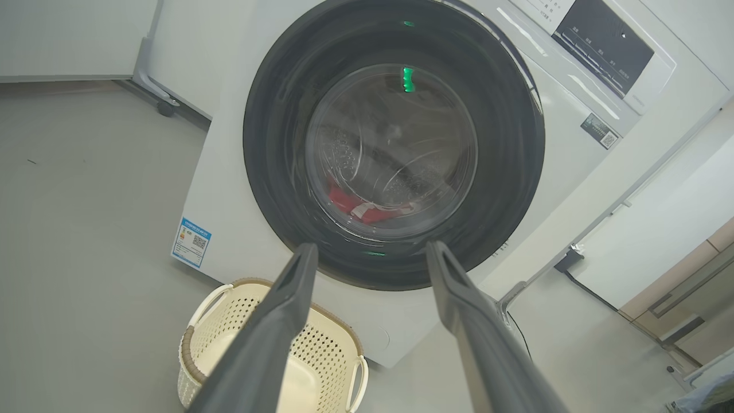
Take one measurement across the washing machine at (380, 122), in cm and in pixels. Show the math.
True size ≈ 53.1 cm
Edge pixels: (239, 49), (552, 211)
Size in pixels = √((552 - 239)² + (211 - 49)²) = 352 px
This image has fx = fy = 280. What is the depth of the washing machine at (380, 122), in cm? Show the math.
Depth = focal length · true size / size in pixels = 280 · 53.1 / 352 = 42.2 cm
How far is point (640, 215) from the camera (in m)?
2.292
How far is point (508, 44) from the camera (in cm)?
34.4
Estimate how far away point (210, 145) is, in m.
0.454
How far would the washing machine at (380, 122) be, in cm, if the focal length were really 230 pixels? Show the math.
Depth = focal length · true size / size in pixels = 230 · 53.1 / 352 = 34.7 cm
